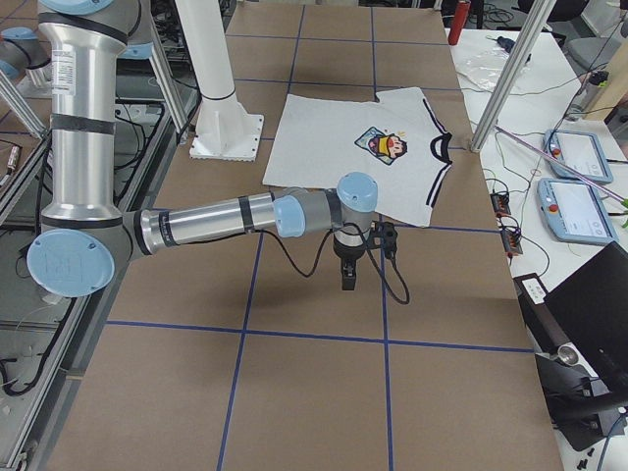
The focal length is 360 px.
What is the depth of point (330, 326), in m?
1.03
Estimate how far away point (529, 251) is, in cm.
130.0
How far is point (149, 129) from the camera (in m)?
2.61
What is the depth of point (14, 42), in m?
1.51
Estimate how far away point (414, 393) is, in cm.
93.0
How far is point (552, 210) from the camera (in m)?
1.36
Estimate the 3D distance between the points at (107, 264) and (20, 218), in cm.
210.7
